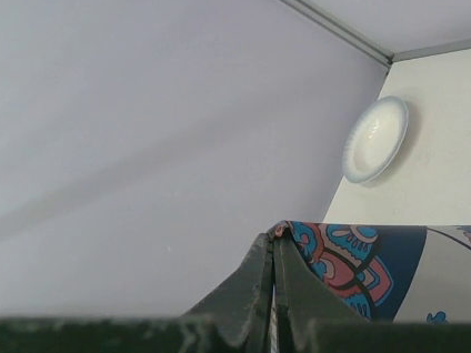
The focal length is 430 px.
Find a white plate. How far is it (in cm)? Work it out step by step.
Position in the image: (377, 135)
Edge pixels: (353, 182), (396, 97)
Span in pixels = √((396 − 353)² + (182 − 97)²) = 95 px
True span ≈ 20.7 cm
Depth = focal length × true span / span in pixels = 430 × 20.7 / 95 = 93.7 cm
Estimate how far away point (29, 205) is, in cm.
90.1
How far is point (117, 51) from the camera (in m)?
0.914
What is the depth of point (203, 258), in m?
1.061
